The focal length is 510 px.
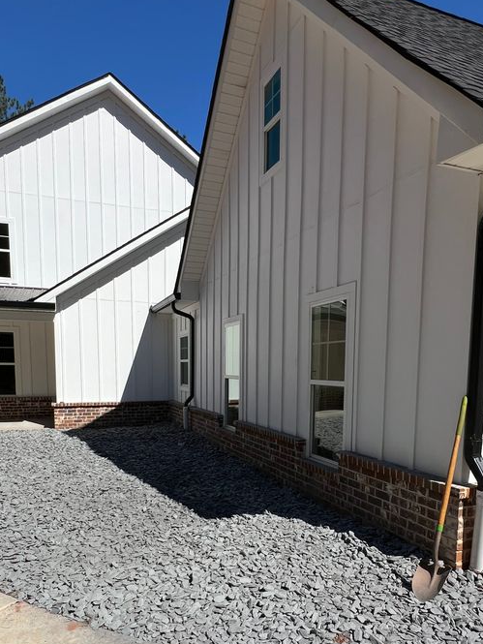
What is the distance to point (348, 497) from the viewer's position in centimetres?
545

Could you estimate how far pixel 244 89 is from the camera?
31.5 ft

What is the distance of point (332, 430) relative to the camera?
6.16 m

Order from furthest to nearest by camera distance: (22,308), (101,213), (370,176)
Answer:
(101,213) → (22,308) → (370,176)

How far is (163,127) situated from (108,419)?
9566 millimetres

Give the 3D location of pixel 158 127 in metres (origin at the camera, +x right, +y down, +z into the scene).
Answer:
(-2.63, -5.87, 17.47)

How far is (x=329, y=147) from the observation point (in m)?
6.61

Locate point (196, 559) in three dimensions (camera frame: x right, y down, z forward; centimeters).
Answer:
(-43, 222, 446)

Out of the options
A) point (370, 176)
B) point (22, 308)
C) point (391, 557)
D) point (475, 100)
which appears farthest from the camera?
point (22, 308)

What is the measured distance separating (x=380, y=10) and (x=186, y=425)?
8.55 m

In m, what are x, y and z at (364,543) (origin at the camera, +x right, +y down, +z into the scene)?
(1.18, 2.13, 4.62)

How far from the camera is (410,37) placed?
5.30 metres

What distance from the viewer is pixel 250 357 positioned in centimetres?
850

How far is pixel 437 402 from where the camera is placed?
4.49 metres

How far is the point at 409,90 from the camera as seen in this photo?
4.51m

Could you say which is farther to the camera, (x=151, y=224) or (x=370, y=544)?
(x=151, y=224)

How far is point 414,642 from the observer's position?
10.0 ft

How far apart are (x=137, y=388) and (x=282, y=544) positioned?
9604 mm

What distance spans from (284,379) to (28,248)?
37.4ft

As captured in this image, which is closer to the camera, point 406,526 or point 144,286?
point 406,526

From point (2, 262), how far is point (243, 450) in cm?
1076

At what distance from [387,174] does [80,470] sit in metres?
6.31

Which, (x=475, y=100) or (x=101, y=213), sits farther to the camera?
(x=101, y=213)
